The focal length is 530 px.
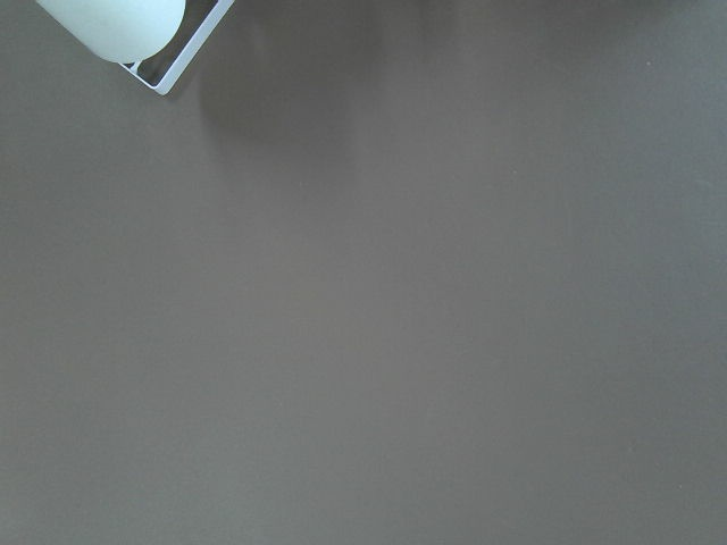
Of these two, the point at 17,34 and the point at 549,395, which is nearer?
the point at 549,395

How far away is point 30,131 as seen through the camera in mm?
416

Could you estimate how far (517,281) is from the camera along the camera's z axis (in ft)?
1.222

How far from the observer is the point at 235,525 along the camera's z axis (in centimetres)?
39.3

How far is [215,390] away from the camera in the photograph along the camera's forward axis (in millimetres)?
396

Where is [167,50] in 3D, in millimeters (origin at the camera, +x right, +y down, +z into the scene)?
(-147, -169, 396)

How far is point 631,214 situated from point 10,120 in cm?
47.5

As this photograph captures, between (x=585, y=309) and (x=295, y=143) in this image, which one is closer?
(x=585, y=309)

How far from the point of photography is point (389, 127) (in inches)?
15.13

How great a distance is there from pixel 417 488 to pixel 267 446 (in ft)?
0.372

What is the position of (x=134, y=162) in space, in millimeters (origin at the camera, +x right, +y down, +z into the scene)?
(-176, -87, 406)

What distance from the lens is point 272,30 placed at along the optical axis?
395 millimetres

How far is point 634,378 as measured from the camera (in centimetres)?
36.3

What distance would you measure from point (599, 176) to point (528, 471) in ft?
0.695

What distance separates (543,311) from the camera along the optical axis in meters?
0.370

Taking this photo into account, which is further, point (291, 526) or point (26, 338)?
point (26, 338)

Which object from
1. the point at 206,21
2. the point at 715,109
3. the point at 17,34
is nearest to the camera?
the point at 715,109

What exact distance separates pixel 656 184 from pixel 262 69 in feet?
0.961

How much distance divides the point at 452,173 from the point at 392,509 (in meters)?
0.246

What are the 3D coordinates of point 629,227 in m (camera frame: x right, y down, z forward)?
(0.183, -0.033, 0.364)

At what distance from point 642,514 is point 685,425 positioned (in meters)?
0.068

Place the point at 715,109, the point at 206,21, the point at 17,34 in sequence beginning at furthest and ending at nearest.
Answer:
the point at 17,34 > the point at 206,21 > the point at 715,109

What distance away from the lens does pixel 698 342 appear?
0.358 meters
